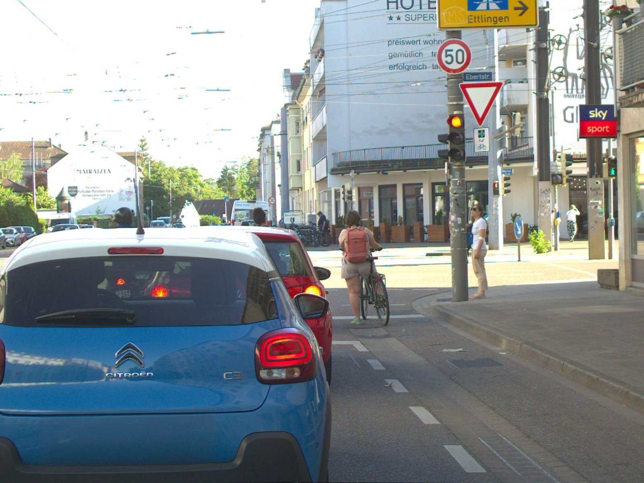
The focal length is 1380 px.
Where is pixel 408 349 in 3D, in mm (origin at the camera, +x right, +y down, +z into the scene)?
(1057, 1305, 16817)

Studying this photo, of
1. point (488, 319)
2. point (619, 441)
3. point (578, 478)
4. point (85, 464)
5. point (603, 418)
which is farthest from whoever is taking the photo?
point (488, 319)

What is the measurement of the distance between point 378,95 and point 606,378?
62571 mm

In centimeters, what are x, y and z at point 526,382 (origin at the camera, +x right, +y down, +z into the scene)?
(189, 130, 1278)

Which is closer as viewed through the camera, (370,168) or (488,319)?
(488,319)

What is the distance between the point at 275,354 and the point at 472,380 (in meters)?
7.53

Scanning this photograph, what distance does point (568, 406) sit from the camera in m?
11.1

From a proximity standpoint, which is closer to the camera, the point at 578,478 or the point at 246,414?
the point at 246,414

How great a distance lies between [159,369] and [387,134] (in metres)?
68.8

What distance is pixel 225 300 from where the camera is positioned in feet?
18.8

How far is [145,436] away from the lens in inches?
218

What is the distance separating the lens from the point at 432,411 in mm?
11111

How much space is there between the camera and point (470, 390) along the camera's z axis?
41.1 feet

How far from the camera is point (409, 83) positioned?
73.9m

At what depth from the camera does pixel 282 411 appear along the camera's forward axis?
5691 millimetres

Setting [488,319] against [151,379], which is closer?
[151,379]

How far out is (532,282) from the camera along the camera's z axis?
29216mm

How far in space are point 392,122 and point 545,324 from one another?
2244 inches

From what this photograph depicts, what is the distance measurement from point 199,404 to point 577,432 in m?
4.89

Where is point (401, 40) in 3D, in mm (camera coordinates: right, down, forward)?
(4242, -10689, 73901)

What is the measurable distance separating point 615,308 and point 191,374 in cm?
1458

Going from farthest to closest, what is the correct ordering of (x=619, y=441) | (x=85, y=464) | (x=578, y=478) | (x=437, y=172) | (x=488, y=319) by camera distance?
1. (x=437, y=172)
2. (x=488, y=319)
3. (x=619, y=441)
4. (x=578, y=478)
5. (x=85, y=464)

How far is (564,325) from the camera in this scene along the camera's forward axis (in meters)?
17.3
